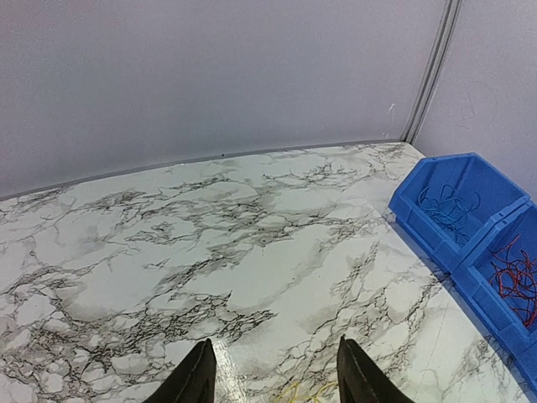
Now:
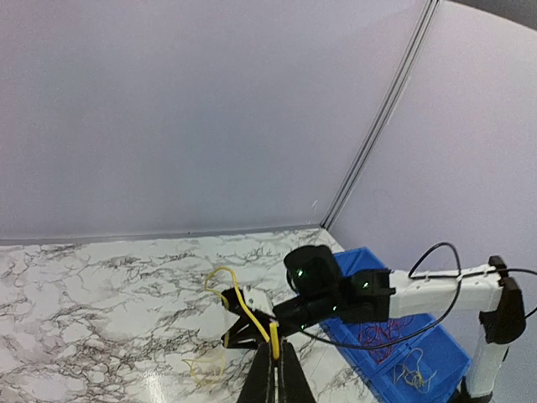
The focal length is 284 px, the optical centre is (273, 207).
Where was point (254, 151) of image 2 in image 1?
[298, 23]
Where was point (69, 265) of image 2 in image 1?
[46, 215]
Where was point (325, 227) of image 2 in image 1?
[408, 141]
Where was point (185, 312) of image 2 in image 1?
[206, 265]
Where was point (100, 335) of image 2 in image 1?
[66, 312]
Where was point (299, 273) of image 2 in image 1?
moved
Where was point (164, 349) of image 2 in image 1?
[164, 333]
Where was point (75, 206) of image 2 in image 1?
[54, 134]
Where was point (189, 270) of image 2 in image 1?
[218, 200]
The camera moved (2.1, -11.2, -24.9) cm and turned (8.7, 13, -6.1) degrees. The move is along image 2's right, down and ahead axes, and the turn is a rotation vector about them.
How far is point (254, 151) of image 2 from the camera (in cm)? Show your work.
Match in image 1: (298, 23)
Lens distortion: too large to triangulate
Estimated depth ≈ 73.0 cm
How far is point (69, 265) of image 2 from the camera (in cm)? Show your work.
Match in image 1: (46, 215)
Lens distortion: too large to triangulate
Estimated depth ≈ 50.5 cm
